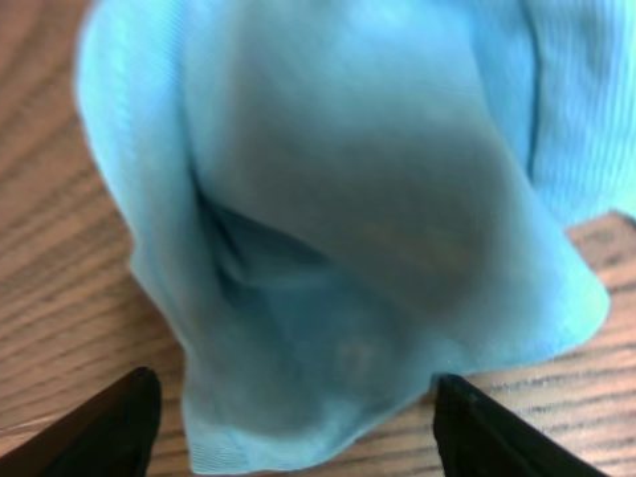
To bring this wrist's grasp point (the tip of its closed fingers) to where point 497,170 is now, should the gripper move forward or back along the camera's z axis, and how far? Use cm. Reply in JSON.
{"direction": "back", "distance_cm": 1.8}

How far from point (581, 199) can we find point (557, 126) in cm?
1.4

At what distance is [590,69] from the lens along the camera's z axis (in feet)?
0.24

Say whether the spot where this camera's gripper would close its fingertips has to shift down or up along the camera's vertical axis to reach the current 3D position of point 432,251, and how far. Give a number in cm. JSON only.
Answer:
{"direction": "up", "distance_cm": 3.1}

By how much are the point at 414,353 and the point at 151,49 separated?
0.08m

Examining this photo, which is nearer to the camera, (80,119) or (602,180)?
(602,180)

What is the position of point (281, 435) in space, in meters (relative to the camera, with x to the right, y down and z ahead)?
(-0.009, 0.047, 0.102)

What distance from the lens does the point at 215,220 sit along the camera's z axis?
0.305 feet

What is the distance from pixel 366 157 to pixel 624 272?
0.203 ft

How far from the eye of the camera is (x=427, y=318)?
0.09m

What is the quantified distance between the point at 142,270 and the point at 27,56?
6.2 cm

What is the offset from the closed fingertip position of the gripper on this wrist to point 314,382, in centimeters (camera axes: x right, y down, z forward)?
(0.4, 0.0, 0.5)

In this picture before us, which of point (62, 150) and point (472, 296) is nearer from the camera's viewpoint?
point (472, 296)

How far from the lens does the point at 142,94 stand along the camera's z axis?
0.280 feet

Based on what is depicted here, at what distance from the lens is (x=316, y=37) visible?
0.256ft

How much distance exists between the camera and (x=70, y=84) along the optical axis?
0.339ft

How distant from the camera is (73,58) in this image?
0.334 ft

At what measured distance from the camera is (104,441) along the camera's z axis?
0.227 ft

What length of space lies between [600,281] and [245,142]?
3.17 inches

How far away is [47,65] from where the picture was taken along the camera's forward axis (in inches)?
4.05

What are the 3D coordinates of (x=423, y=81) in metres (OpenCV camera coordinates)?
(0.019, -0.028, 0.077)

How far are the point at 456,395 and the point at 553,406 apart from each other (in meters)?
0.03

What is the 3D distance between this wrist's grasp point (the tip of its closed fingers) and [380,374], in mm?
19

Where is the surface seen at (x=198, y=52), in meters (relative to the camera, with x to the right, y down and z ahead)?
(-0.024, -0.037, 0.083)
